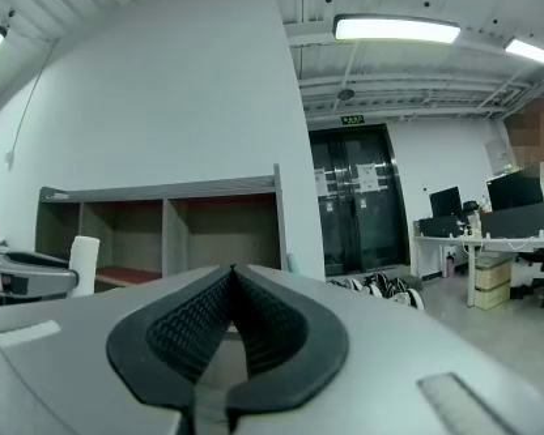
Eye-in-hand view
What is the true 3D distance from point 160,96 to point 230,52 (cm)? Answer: approximately 30.9 centimeters
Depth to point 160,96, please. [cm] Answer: approximately 53.8 centimeters
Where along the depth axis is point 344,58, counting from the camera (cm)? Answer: approximately 171.1 centimeters
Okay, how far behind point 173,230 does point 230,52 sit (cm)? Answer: approximately 11.1 centimeters
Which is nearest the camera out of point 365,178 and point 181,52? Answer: point 181,52
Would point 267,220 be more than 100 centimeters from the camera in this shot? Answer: no
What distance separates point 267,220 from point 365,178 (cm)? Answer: approximately 310.7 centimeters
